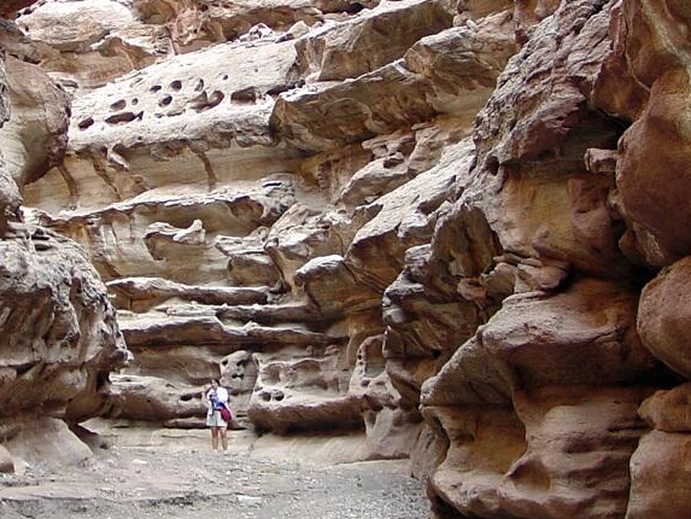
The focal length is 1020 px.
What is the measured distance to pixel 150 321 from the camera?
29.2m

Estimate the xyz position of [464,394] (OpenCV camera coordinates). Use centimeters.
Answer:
(136, 154, 1224)

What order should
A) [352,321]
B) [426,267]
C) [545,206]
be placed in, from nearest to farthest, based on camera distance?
[545,206] → [426,267] → [352,321]

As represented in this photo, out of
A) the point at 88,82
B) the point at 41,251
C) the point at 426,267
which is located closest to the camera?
the point at 426,267

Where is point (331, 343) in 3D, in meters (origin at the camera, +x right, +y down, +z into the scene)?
(-0.43, 2.23, 27.93)

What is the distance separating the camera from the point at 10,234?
55.6 feet

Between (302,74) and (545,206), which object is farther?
(302,74)

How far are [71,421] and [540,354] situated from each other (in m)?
13.2

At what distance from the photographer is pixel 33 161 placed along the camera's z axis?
68.4ft

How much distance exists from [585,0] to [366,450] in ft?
44.8

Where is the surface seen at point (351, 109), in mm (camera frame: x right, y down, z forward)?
(167, -4443, 29904)

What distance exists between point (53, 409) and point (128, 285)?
40.6 feet

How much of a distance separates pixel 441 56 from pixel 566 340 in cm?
1851

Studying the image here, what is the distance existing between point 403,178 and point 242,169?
7131 mm

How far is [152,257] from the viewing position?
105 ft

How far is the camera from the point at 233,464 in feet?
71.1

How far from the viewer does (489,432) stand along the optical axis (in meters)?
12.0

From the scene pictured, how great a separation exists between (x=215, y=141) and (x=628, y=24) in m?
26.3

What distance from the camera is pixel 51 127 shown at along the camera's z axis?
67.5 feet

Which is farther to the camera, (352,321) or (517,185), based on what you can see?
(352,321)

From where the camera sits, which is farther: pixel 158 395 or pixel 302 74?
pixel 302 74

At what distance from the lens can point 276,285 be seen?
30579 millimetres

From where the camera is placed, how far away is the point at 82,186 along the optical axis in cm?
3449
